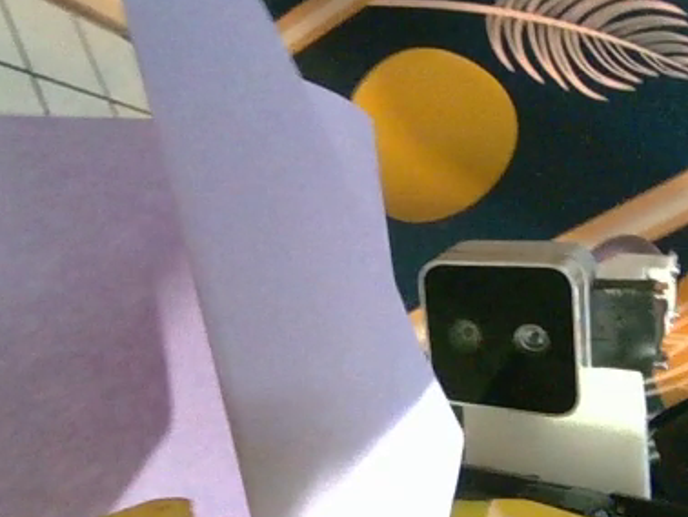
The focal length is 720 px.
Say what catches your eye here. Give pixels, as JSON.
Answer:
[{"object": "paper", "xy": [293, 306]}]

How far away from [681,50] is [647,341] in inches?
23.30

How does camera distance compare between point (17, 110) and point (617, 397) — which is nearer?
point (617, 397)

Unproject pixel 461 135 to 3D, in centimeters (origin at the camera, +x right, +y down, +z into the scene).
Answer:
(11.9, -12.5, 74.0)

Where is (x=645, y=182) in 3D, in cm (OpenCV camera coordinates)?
(28.3, -7.1, 68.2)

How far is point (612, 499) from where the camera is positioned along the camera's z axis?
0.186 meters

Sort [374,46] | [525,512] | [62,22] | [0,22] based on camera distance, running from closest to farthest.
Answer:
1. [525,512]
2. [0,22]
3. [62,22]
4. [374,46]

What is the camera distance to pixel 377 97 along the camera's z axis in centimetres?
76.9

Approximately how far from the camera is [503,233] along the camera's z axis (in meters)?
0.721

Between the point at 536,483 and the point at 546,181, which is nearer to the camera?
the point at 536,483

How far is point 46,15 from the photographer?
0.643 meters

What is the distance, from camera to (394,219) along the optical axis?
0.755 meters

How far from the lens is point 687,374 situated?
66.3cm

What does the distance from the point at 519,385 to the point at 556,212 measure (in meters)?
0.544

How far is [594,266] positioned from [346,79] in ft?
2.070

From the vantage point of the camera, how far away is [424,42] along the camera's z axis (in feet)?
2.481

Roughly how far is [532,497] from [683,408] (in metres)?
0.100

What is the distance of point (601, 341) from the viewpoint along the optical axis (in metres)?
0.182
